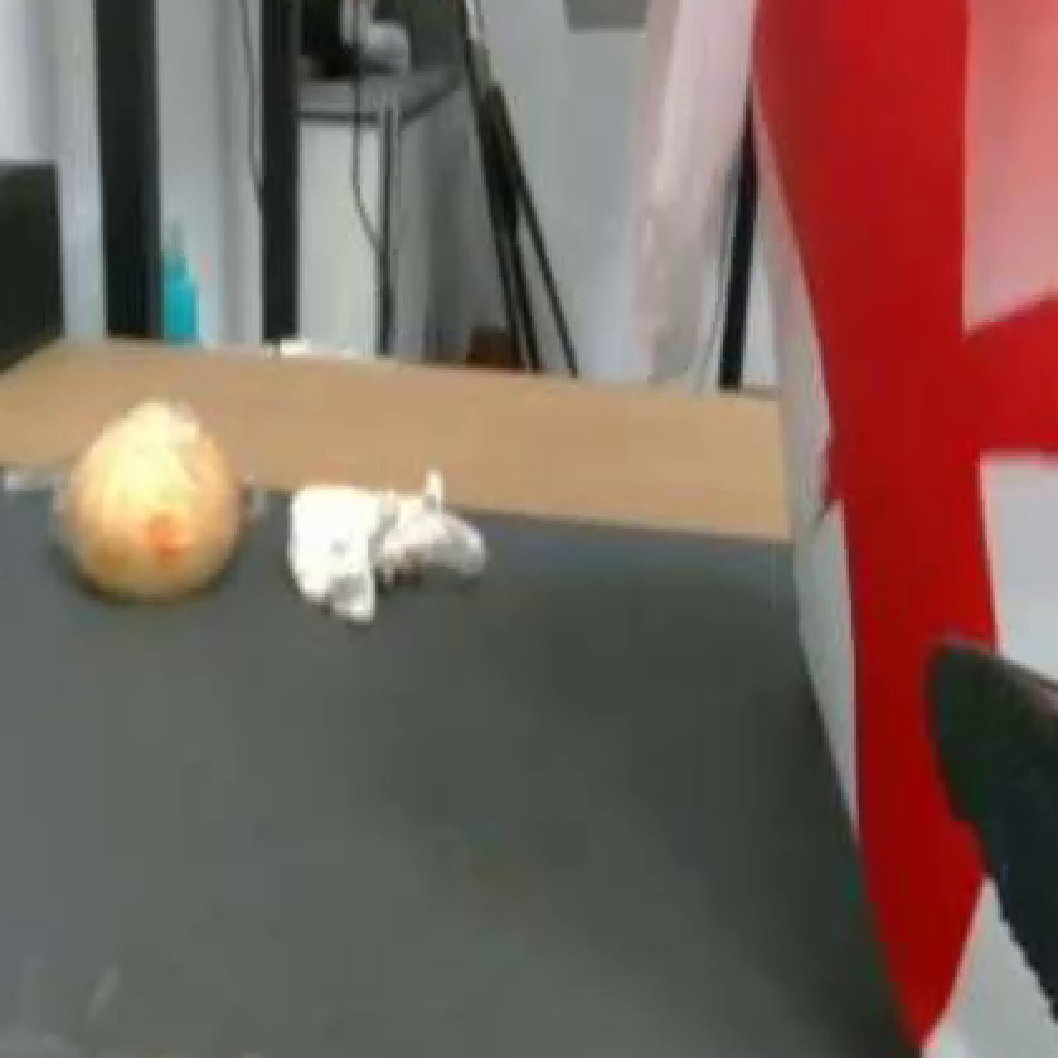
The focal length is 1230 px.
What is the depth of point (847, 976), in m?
0.345
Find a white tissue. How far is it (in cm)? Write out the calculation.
Location: (358, 545)
Endpoints: (291, 560), (482, 540)
Size in the image = sqrt((482 - 291)^2 + (560 - 540)^2) = 192 px
Actual size: about 8.4 cm
Depth = focal length * actual size / size in the image = 1230 * 8.4 / 192 = 53.8 cm
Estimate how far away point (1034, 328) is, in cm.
22.2
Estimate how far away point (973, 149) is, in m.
0.226
